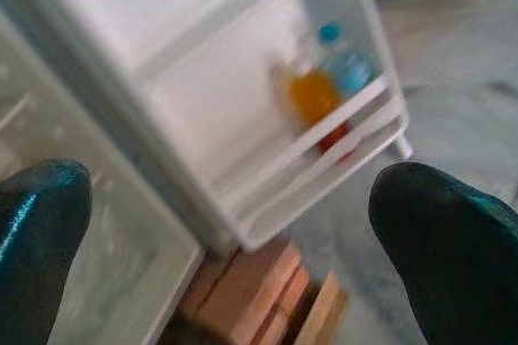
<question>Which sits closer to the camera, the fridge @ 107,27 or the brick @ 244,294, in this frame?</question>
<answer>the fridge</answer>
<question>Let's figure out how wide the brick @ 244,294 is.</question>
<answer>10.0 centimetres</answer>
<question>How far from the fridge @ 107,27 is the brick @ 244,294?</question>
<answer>48.0 centimetres</answer>
